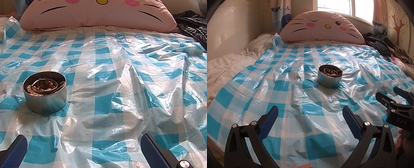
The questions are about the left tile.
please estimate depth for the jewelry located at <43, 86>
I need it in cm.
29.3 cm.

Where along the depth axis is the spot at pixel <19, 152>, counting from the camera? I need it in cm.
7.7 cm.

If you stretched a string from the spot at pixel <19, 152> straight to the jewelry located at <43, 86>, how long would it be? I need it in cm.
23.2 cm.

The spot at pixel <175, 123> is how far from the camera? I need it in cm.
23.0 cm.

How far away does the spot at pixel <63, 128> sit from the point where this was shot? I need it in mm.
231 mm.

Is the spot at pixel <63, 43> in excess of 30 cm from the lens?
Yes.

